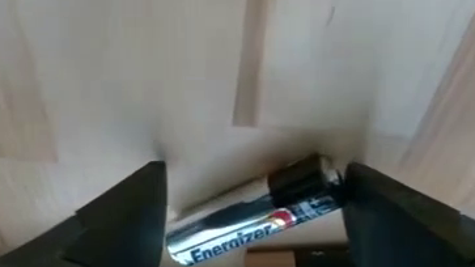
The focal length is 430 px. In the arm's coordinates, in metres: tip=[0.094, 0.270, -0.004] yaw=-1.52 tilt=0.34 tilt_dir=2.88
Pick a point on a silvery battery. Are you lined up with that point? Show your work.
Silvery battery: pixel (285, 198)
Where the gripper would land: (251, 180)
Gap right in the image ≈ 0.008 m
Gap up in the image ≈ 0.001 m
Image right, in the arm's axes = (cos(yaw), sin(yaw)) = (cos(-1.52), sin(-1.52)) = (0.051, -0.999)
Image up, in the arm's axes = (-sin(yaw), cos(yaw)) = (0.999, 0.051)
Move = gap right × image right + gap up × image up = 0.008 × (0.051, -0.999) + 0.001 × (0.999, 0.051) = (0.001, -0.008) m
Target = tip + move = (0.094, 0.270) + (0.001, -0.008) = (0.095, 0.262) m
Length of the move = √(0.001² + (-0.008)²) = 0.008 m
Lined up (within 0.02 m)? 0.008 < 0.02, so yes
